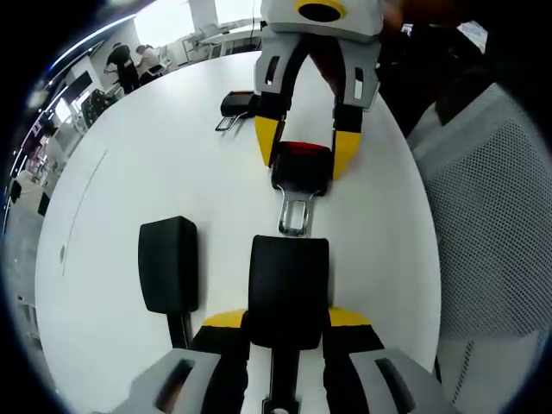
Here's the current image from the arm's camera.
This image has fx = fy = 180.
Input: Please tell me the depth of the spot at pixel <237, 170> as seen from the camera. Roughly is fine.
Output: 17 centimetres.
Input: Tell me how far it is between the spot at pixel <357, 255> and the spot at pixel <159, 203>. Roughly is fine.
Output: Approximately 20 centimetres.
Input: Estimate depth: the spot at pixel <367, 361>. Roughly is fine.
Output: Roughly 5 centimetres.
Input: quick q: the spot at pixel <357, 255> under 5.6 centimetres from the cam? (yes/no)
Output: no
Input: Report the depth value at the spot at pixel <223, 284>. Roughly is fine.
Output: It's 13 centimetres away.
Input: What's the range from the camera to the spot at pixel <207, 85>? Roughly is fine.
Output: I'd say 28 centimetres.
